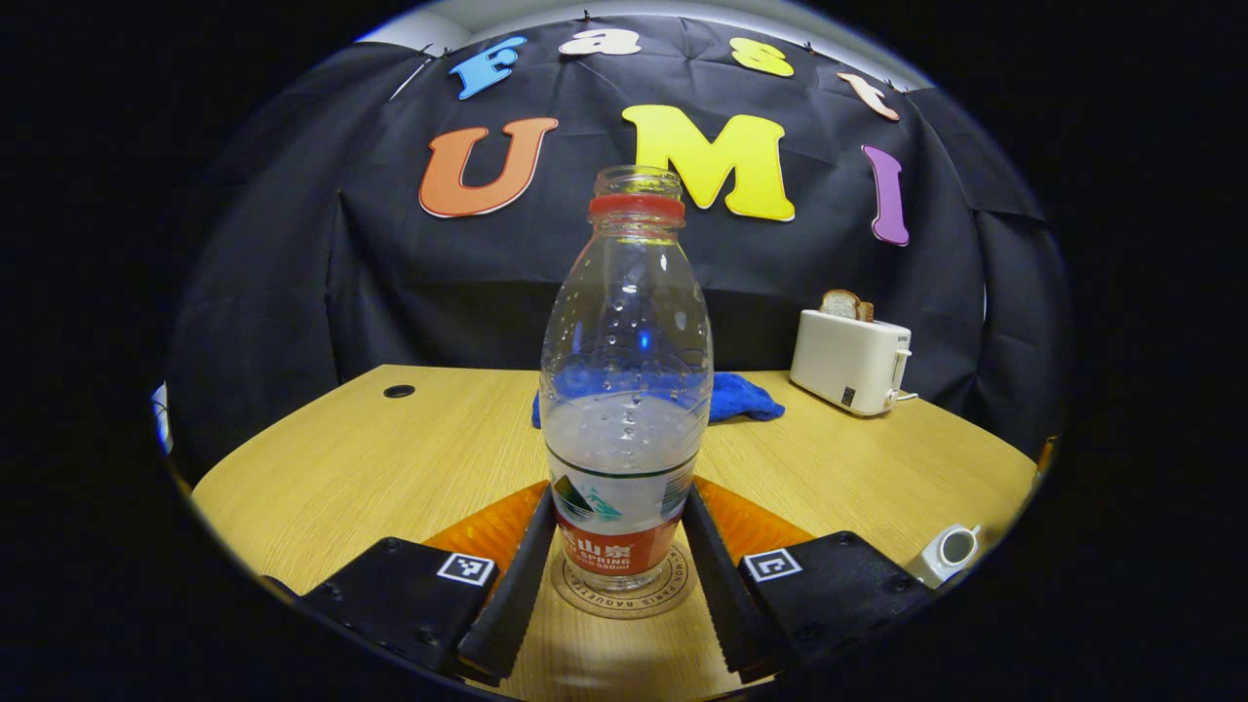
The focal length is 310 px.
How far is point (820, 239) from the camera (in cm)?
46.7
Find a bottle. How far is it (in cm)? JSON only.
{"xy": [626, 349], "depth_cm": 8.9}
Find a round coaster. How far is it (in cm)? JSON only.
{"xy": [656, 593], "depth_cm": 12.5}
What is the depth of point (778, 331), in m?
0.519
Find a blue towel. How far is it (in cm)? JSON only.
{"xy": [738, 398], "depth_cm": 36.4}
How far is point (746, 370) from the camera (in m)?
0.547
